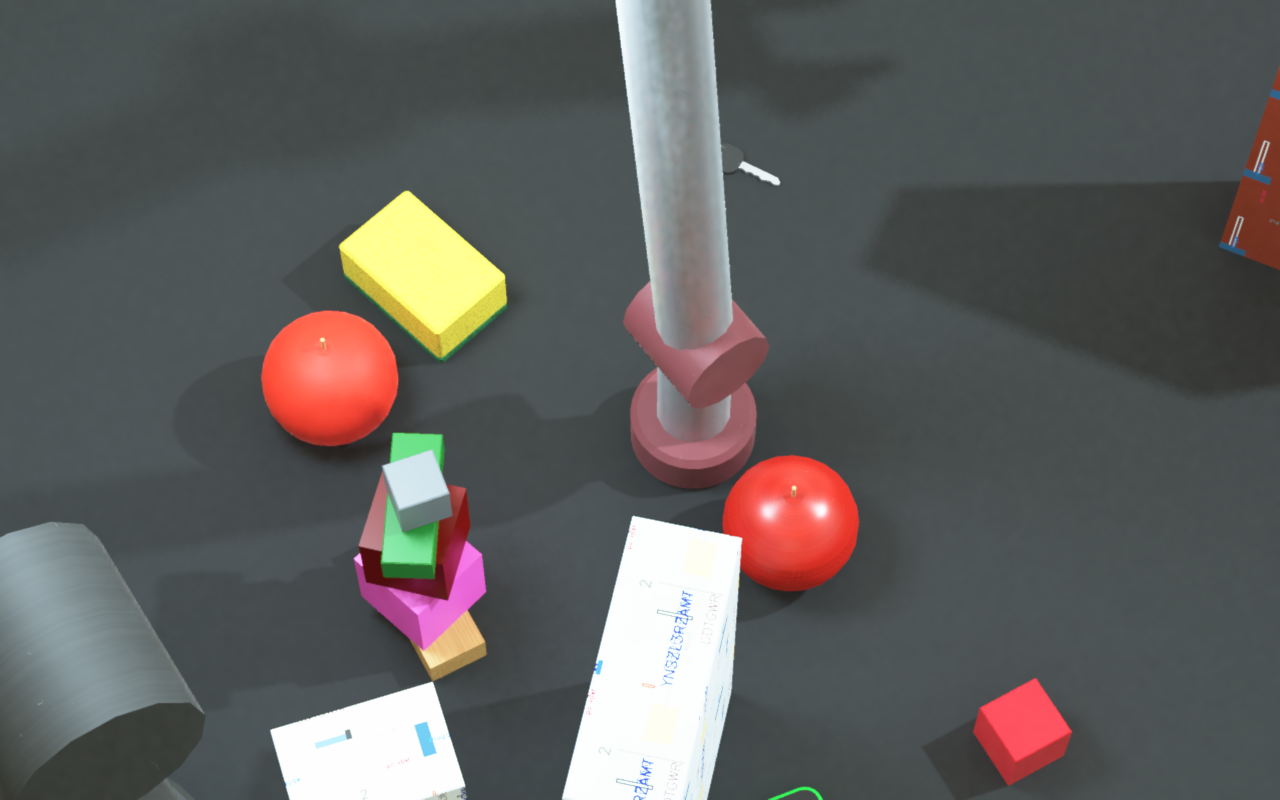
The sponge at (423, 276) is how far from the camera?
The camera is separated from the sponge at (423, 276) by 183 centimeters.

Point (108, 539) is how far from the camera?
The camera is separated from point (108, 539) by 179 centimeters.

Point (773, 229) is how far from the camera?
The camera is separated from point (773, 229) by 190 centimeters.

The key at (737, 163) is how far from the camera?
The camera is separated from the key at (737, 163) by 192 centimeters.

The cube at (1022, 731) is how far from the camera?
The camera is separated from the cube at (1022, 731) by 169 centimeters.

The block at (417, 490) is how far from the camera?
The camera is separated from the block at (417, 490) by 161 centimeters.

Can you tell how far point (415, 411) is from the camera?
The photo places point (415, 411) at a depth of 183 centimeters.

